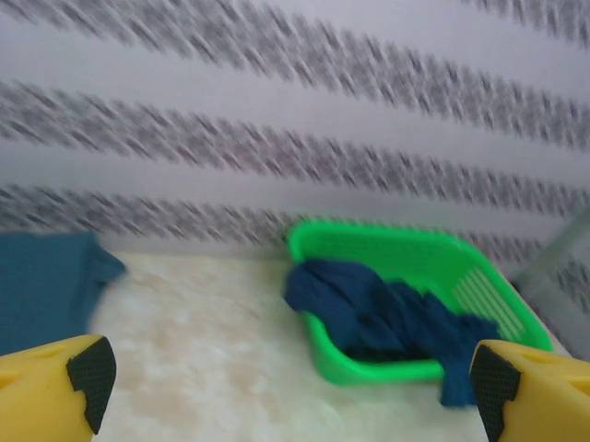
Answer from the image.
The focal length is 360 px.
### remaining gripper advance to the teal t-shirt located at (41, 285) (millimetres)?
Approximately 266 millimetres.

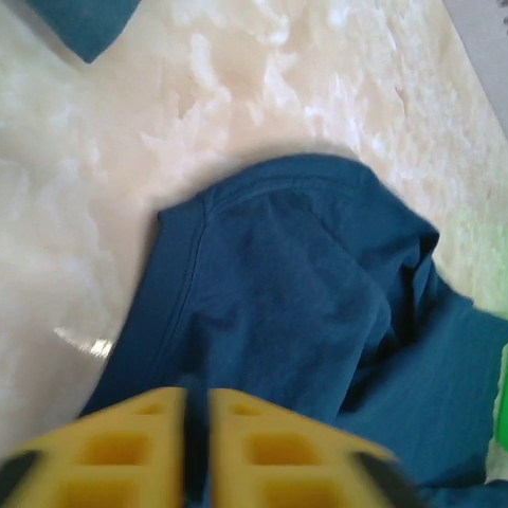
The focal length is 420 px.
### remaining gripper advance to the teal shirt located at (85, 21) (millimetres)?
Approximately 82 millimetres.

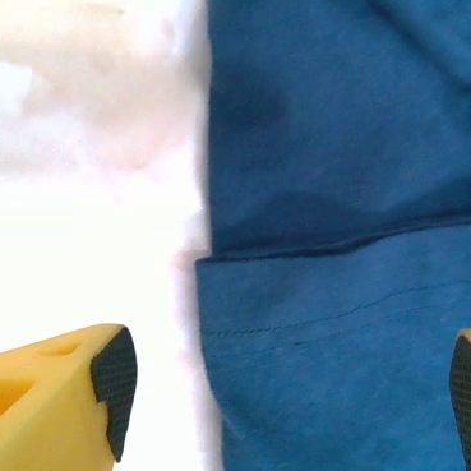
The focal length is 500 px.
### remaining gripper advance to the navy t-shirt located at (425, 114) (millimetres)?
Approximately 94 millimetres.

